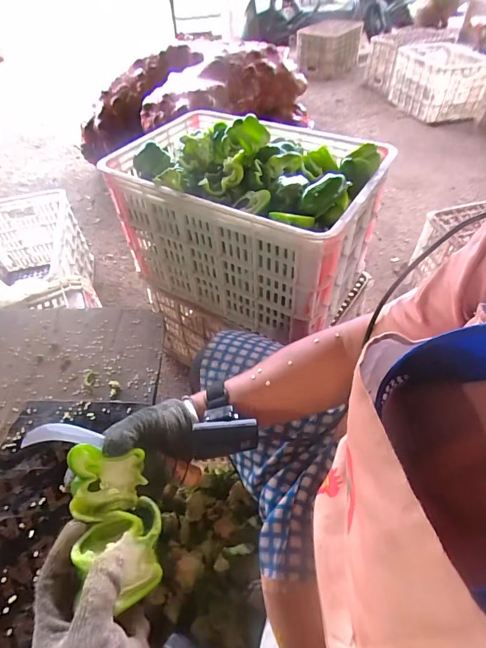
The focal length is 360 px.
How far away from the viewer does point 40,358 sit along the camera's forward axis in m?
0.660

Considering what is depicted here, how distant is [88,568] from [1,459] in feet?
1.062

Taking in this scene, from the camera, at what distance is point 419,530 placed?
145 millimetres

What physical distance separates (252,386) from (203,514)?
0.320 metres

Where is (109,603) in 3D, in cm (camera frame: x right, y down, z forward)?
(-10.3, 21.5, 27.4)

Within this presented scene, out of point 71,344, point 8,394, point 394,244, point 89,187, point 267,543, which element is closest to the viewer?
point 267,543

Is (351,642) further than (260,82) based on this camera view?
No

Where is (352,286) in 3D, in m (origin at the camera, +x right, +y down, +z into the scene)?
(0.261, -0.090, 0.851)

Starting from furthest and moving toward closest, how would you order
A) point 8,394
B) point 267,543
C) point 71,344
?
1. point 71,344
2. point 8,394
3. point 267,543

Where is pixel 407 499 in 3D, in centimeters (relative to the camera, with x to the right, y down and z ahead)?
(7.0, 7.4, 15.1)

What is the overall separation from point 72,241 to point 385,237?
1.156 meters

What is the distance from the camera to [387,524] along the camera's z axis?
158mm

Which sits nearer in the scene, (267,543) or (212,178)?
(267,543)

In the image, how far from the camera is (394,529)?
0.509 ft

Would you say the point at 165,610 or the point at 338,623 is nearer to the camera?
the point at 338,623

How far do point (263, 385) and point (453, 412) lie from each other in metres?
0.223

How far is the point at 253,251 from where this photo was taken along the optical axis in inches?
24.72

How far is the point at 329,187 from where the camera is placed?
588 mm

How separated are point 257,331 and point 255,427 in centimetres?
40.7

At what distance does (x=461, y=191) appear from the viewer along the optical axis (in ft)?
5.674

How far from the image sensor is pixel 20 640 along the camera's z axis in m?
0.392

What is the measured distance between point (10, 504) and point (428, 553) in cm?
53.9

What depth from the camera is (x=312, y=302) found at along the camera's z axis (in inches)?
25.17
